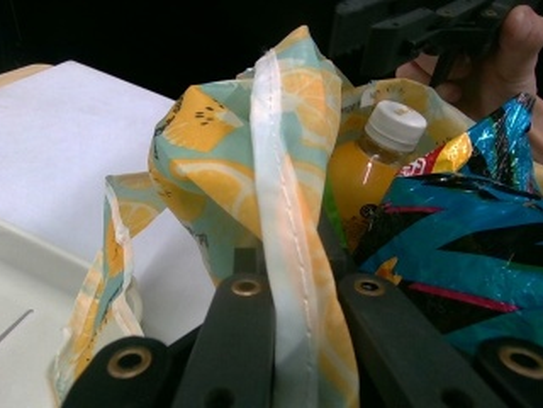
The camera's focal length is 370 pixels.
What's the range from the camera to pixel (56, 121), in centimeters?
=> 38.6 centimeters
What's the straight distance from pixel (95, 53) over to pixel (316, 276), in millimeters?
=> 1462 millimeters
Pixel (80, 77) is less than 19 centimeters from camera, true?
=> no
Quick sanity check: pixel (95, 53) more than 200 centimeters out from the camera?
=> no
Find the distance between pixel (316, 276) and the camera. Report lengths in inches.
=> 2.9 inches
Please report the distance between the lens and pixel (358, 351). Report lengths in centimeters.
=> 6.7 centimeters
